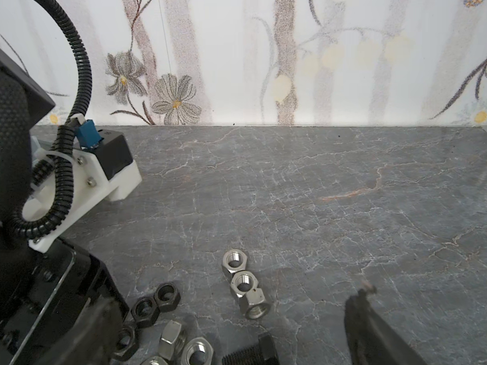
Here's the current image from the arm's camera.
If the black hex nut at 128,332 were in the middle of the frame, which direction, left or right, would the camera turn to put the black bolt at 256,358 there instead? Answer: right
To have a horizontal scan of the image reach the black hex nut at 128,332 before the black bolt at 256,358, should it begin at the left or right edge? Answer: left
